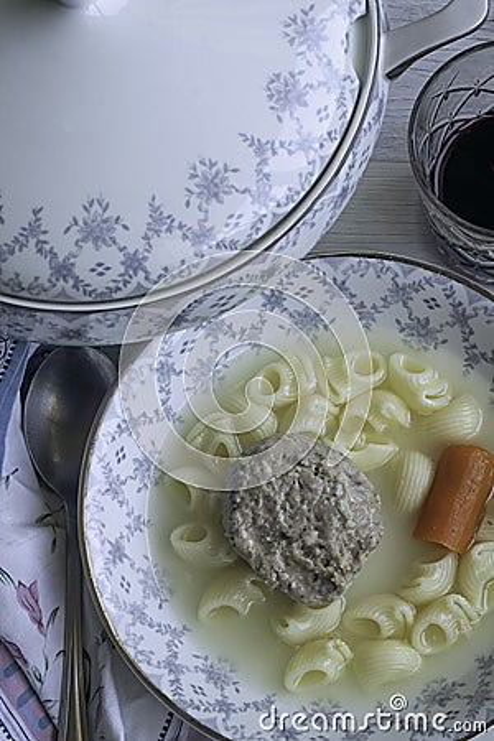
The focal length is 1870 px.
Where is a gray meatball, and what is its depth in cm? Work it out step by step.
Pixel: (303, 521)
Edges: (259, 443), (344, 590)
Size in the image = sqrt((344 - 259)**2 + (590 - 443)**2) = 170 px
Physical size ~ 7.6 cm
Distance from the camera = focal length * physical size / size in the image = 1870 * 7.6 / 170 = 83.6 cm
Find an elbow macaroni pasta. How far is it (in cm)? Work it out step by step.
Pixel: (307, 621)
Edges: (275, 631), (343, 610)
Size in the image = sqrt((343 - 275)**2 + (631 - 610)**2) = 71 px
Physical size ~ 3.2 cm
Distance from the camera = focal length * physical size / size in the image = 1870 * 3.2 / 71 = 84.3 cm
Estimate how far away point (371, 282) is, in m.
0.894
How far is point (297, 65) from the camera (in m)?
0.730
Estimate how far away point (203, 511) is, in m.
0.870
